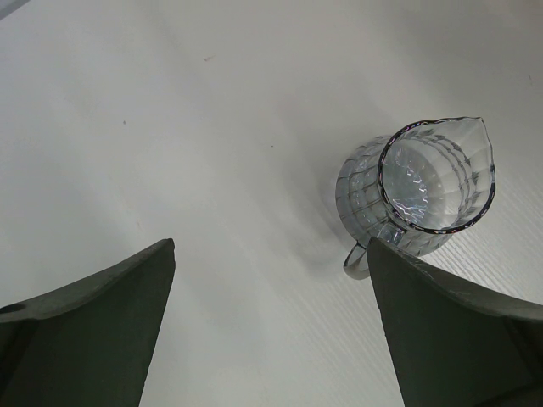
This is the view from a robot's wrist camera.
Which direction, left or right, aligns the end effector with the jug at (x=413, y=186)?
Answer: right
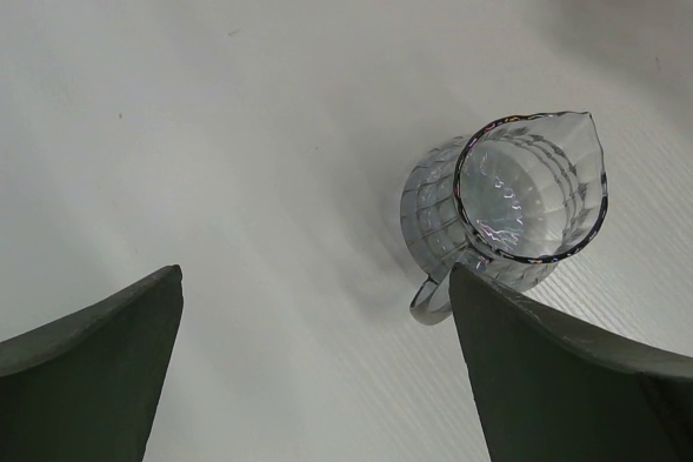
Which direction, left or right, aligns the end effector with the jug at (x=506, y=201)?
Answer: right
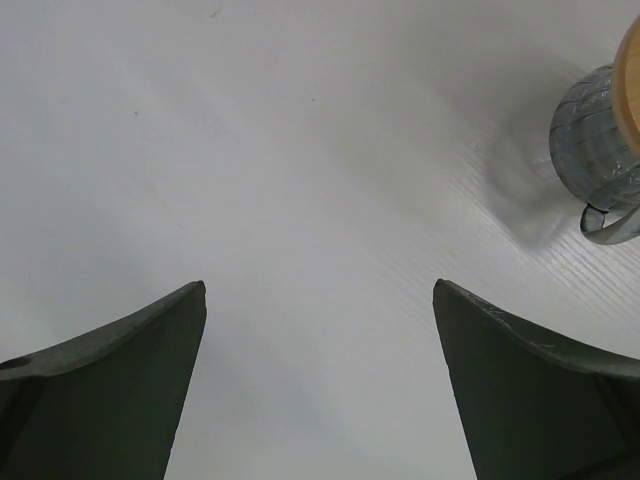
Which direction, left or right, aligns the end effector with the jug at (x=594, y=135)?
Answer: right
